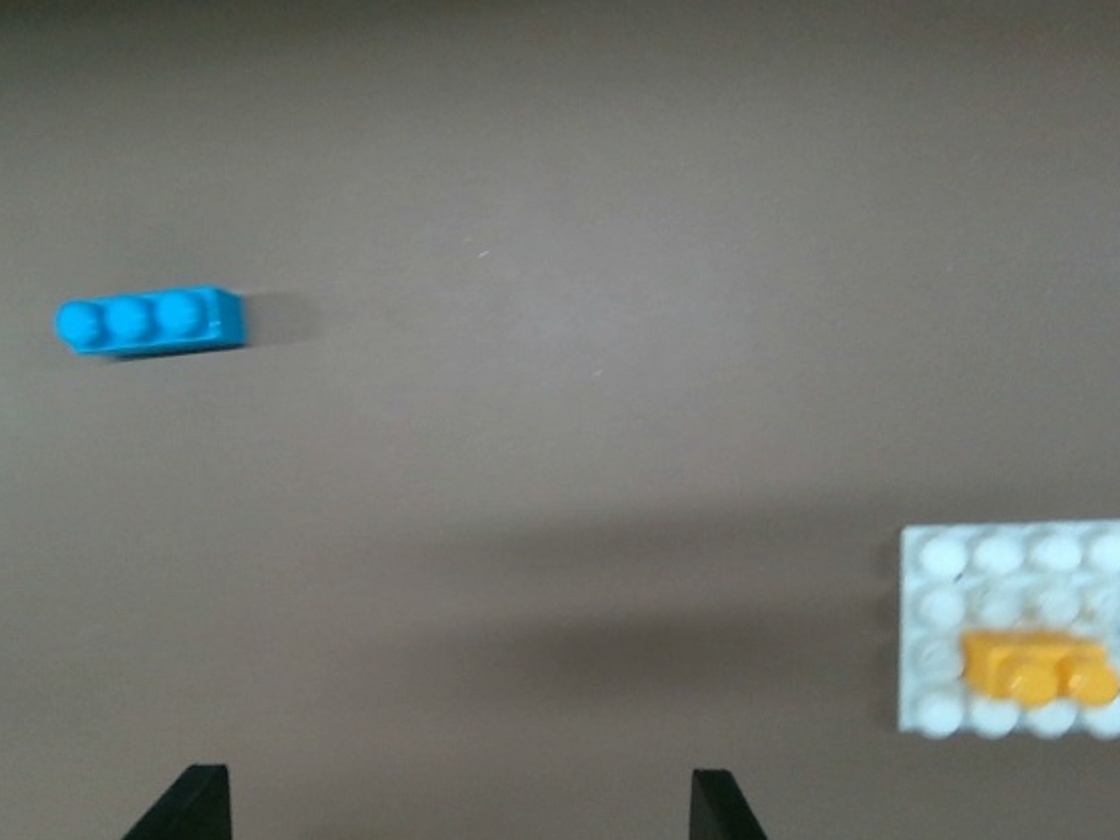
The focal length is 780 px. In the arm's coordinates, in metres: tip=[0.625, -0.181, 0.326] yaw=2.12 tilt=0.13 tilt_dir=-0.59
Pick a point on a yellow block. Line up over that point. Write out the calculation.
Yellow block: at (1032, 668)
Going straight down, the gripper lands at: (557, 514)
Gap right in the image ≈ 0.266 m
Gap up in the image ≈ -0.079 m
Image right, in the arm's axes = (cos(yaw), sin(yaw)) = (cos(2.12), sin(2.12)) = (-0.522, 0.853)
Image up, in the arm's axes = (-sin(yaw), cos(yaw)) = (-0.853, -0.522)
Move = gap right × image right + gap up × image up = 0.266 × (-0.522, 0.853) + (-0.079) × (-0.853, -0.522) = (-0.071, 0.268) m
Goal = tip + move = (0.625, -0.181) + (-0.071, 0.268) = (0.554, 0.087) m
Length of the move = √((-0.071)² + 0.268²) = 0.277 m
Lined up to begin with (within 0.02 m)? 0.277 ≥ 0.02, so no
